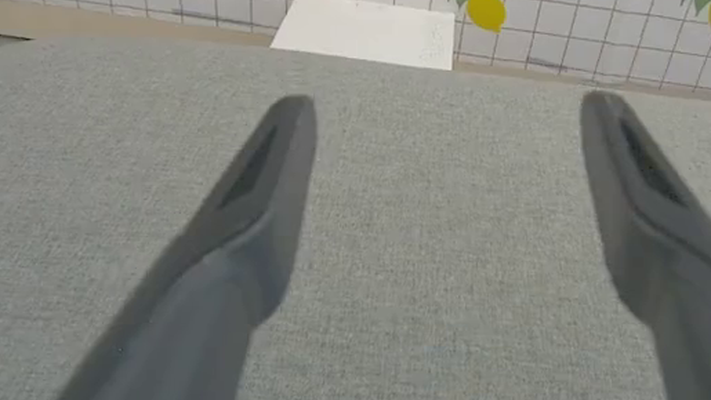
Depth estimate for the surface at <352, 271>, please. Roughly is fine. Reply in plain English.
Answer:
Its depth is about 11 inches.
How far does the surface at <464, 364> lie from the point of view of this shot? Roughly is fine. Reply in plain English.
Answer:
Roughly 10 inches.
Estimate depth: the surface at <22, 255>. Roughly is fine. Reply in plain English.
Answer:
The depth is 11 inches.
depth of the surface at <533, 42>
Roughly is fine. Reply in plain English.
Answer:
35 inches.
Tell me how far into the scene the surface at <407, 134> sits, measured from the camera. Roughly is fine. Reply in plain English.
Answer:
The surface at <407, 134> sits about 14 inches away.
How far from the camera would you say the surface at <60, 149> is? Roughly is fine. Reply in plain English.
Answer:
About 13 inches.
